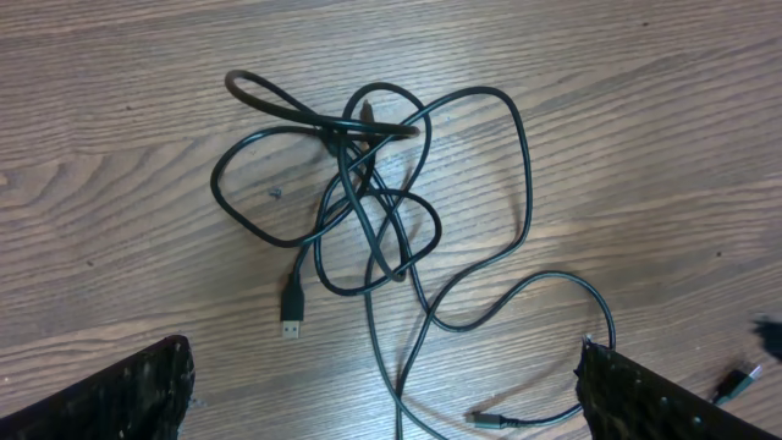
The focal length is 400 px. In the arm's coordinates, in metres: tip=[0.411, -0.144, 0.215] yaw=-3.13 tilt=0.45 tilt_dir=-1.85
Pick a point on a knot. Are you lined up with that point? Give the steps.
Knot: at (361, 183)
Spot straight below the gripper: (352, 256)
Offset right in the picture ~ 0.006 m
Offset up in the picture ~ 0.057 m
Picture right, in the arm's axes = (cos(yaw), sin(yaw)) = (cos(-3.13), sin(-3.13)) = (-1.000, -0.012)
Picture up, in the arm's axes = (-sin(yaw), cos(yaw)) = (0.012, -1.000)
Move = offset right * picture right + offset up * picture up = 0.006 * (-1.000, -0.012) + 0.057 * (0.012, -1.000) = (-0.005, -0.057) m
Goal = tip + move = (0.411, -0.144) + (-0.005, -0.057) = (0.406, -0.201) m
Distance to move = sqrt((-0.005)**2 + (-0.057)**2) = 0.057 m
Lined up (within 0.02 m)? 0.057 >= 0.02, so no
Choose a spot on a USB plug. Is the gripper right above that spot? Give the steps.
USB plug: at (291, 323)
Spot straight below the gripper: (352, 256)
Offset right in the picture ~ -0.048 m
Offset up in the picture ~ -0.051 m
Picture right, in the arm's axes = (cos(yaw), sin(yaw)) = (cos(-3.13), sin(-3.13)) = (-1.000, -0.012)
Picture up, in the arm's axes = (-sin(yaw), cos(yaw)) = (0.012, -1.000)
Move = offset right * picture right + offset up * picture up = -0.048 * (-1.000, -0.012) + (-0.051) * (0.012, -1.000) = (0.047, 0.052) m
Goal = tip + move = (0.411, -0.144) + (0.047, 0.052) = (0.458, -0.092) m
Distance to move = sqrt(0.047**2 + 0.052**2) = 0.070 m
Lined up (within 0.02 m)? 0.070 >= 0.02, so no
